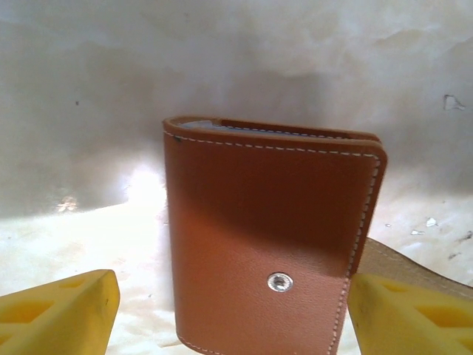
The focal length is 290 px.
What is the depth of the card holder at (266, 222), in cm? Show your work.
Actual size: about 6.9 cm
Edges: (170, 235), (366, 235)
Size in pixels = 366 - 170 = 196 px
Depth = focal length * actual size / size in pixels = 290 * 6.9 / 196 = 10.2 cm
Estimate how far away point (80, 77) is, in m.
0.097
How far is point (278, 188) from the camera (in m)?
0.091
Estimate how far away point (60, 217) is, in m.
0.115
